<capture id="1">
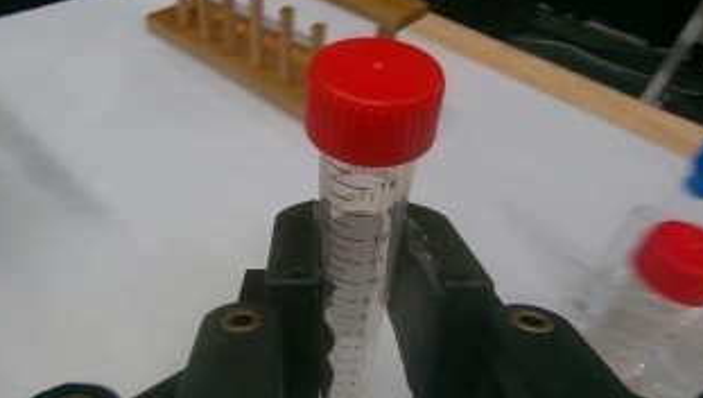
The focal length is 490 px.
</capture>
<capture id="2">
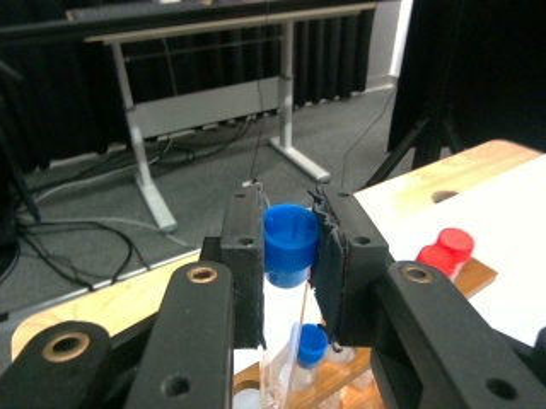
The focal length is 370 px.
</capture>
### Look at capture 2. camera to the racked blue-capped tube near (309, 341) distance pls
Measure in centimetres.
17.7 centimeters.

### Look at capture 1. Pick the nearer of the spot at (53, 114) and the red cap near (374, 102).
The red cap near (374, 102).

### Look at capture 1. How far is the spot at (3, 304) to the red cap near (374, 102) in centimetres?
25.1 centimeters.

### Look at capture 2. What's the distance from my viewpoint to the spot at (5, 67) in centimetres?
106.4 centimeters.

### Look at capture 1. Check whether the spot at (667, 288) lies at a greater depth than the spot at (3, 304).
No.

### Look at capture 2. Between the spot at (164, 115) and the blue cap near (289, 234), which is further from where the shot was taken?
The spot at (164, 115).

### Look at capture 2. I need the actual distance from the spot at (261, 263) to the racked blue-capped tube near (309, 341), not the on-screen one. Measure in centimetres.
11.3 centimeters.

